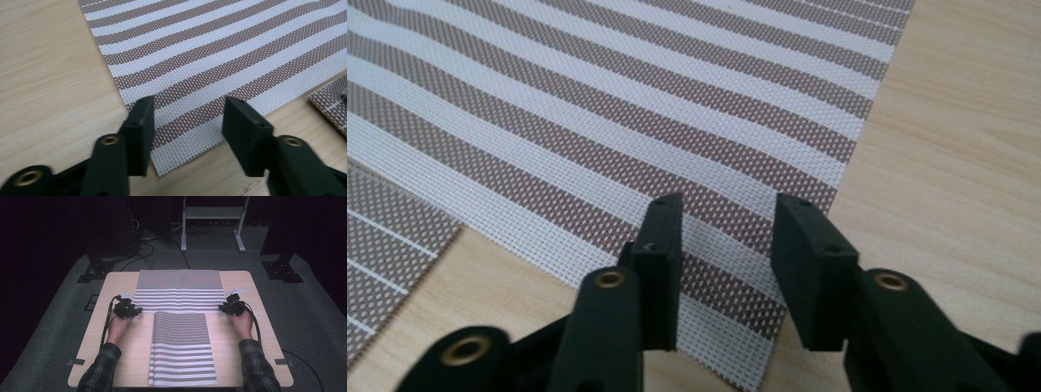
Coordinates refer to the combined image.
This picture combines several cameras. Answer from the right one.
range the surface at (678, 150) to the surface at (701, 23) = 72 mm
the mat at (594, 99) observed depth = 146 mm
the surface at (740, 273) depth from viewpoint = 95 mm
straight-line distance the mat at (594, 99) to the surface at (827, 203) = 99 mm
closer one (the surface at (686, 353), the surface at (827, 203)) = the surface at (686, 353)
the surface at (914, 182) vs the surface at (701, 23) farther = the surface at (701, 23)
